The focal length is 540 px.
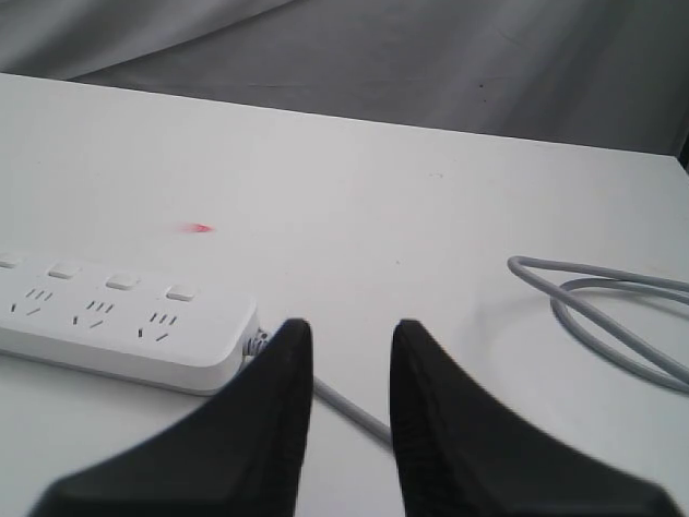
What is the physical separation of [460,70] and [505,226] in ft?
2.526

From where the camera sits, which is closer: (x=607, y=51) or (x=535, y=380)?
(x=535, y=380)

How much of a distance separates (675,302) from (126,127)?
0.570m

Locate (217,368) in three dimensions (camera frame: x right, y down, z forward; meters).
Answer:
(-0.071, 0.061, 0.306)

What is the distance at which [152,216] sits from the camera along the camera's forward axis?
18.47 inches

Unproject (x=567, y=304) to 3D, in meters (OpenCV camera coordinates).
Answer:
(0.155, 0.032, 0.379)

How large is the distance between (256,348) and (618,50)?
107.0 centimetres

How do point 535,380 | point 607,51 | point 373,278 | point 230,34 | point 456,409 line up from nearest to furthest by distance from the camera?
1. point 456,409
2. point 535,380
3. point 373,278
4. point 607,51
5. point 230,34

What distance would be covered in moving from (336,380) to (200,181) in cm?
27.5

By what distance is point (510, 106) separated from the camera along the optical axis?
1.180 meters

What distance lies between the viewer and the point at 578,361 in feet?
1.194

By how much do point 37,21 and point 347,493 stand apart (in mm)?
1303

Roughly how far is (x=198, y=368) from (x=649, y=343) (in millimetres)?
305

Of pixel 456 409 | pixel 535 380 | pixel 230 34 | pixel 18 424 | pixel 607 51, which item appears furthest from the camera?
pixel 230 34

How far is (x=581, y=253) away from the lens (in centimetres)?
46.4

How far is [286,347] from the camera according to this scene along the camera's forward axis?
10.1cm

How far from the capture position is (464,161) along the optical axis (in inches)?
23.31

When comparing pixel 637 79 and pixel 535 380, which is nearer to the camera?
pixel 535 380

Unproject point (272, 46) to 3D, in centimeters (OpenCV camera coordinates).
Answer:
(-16.0, -47.2, 118.1)

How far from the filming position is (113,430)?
0.300m

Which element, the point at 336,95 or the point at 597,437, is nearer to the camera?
the point at 597,437

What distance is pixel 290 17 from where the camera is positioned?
1.138m

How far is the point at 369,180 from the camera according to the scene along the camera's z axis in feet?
1.786
